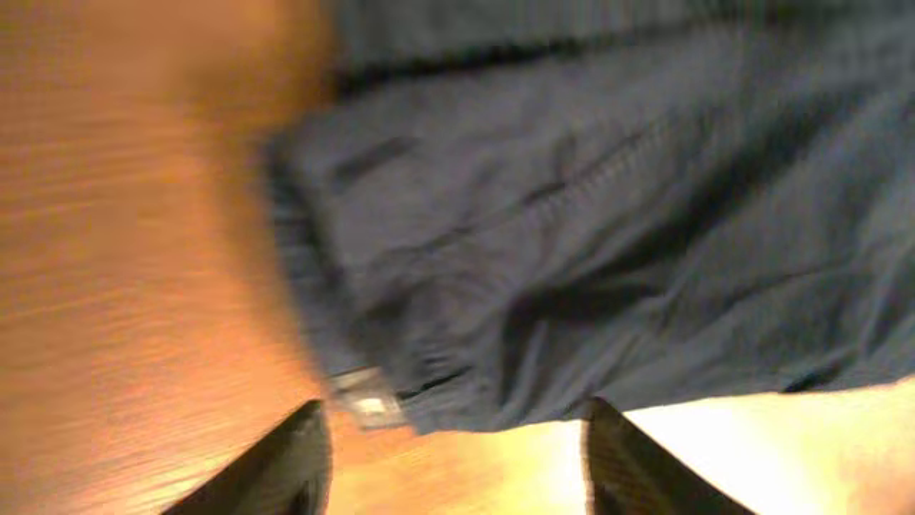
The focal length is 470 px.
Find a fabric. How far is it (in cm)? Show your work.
Position in the image: (605, 223)
Opposite edges: (586, 54), (628, 408)
Apparent size = √((628 - 586)² + (408 - 54)²) = 356 px
True size ≈ 21.9 cm
Depth = focal length × true size / apparent size = 470 × 21.9 / 356 = 28.9 cm
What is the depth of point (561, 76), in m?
0.266
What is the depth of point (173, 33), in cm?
21.7
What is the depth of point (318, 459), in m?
0.089
